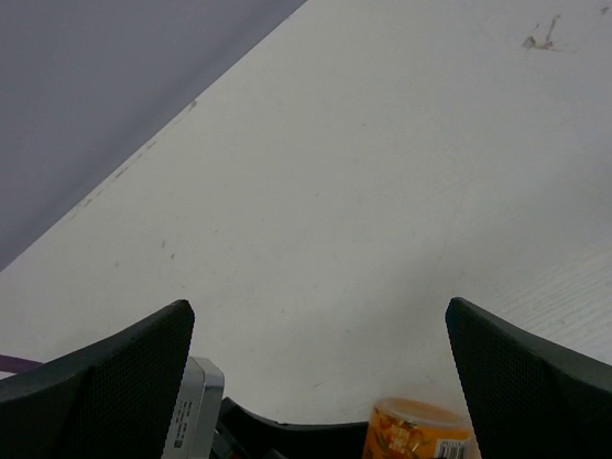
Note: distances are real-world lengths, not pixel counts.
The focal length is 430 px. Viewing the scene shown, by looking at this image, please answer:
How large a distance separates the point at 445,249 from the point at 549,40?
7.65 inches

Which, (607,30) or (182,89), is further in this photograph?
(182,89)

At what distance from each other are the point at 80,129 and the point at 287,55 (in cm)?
32.1

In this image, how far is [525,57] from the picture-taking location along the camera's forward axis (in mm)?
360

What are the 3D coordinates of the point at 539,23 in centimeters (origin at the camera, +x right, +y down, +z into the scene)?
(19.8, -17.4, 36.3)

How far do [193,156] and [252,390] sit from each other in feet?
1.015

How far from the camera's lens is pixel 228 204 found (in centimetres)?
50.0

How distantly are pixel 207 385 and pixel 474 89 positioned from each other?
0.331 metres

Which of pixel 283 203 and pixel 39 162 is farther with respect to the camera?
pixel 39 162

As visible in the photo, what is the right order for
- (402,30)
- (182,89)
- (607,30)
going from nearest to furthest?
1. (607,30)
2. (402,30)
3. (182,89)

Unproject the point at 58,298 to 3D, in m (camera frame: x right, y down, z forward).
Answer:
(-0.358, 0.101, 0.633)

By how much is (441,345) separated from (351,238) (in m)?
0.125

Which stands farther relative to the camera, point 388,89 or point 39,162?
point 39,162

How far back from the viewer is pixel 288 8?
0.576m

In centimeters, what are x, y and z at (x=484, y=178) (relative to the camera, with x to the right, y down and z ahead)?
(14.4, -4.1, 34.5)

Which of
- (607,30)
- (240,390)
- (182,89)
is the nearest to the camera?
(607,30)

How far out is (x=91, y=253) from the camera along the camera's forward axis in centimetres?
62.3

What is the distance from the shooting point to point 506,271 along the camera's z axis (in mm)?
312

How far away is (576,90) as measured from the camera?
1.076 ft

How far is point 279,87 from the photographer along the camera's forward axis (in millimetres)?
519

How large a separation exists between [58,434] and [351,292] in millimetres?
313

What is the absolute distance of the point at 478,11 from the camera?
401mm

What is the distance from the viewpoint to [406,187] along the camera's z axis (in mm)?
381
